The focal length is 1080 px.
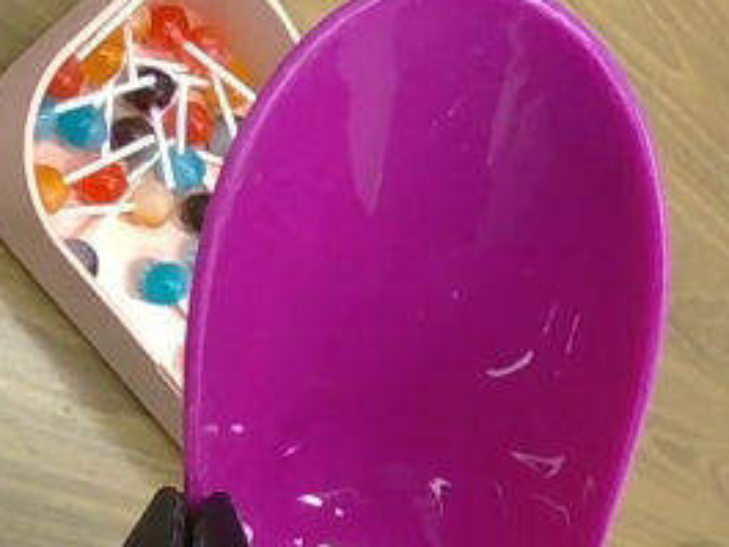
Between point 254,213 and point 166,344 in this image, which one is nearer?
point 254,213

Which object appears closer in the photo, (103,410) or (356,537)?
(356,537)

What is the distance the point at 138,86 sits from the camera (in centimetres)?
32.5

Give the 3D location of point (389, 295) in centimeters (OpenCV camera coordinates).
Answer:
(0.3, 0.4, 16.7)

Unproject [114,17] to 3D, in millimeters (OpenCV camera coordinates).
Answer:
(-73, -74, 315)

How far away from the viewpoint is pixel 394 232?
6.41 inches

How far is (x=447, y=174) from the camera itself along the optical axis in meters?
0.162

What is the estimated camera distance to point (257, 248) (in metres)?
0.149

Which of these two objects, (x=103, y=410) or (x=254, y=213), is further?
(x=103, y=410)

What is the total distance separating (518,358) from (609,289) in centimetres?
1.7

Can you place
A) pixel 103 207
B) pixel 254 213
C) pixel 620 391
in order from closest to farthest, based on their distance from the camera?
pixel 254 213 < pixel 620 391 < pixel 103 207

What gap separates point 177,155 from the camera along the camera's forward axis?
0.335m

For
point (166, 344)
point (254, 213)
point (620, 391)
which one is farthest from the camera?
point (166, 344)

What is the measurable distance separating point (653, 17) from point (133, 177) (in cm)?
29.6

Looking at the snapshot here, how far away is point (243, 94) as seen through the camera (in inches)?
13.51

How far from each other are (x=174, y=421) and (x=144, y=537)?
0.216 m

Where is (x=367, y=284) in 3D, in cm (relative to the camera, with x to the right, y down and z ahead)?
(0.0, 0.2, 16.5)

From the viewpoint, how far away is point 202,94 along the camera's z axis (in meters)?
0.341

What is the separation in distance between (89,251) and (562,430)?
0.632 feet

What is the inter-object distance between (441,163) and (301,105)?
0.087ft

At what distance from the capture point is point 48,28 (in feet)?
1.051

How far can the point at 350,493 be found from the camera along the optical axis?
17.4 centimetres

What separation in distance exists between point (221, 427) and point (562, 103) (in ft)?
0.219
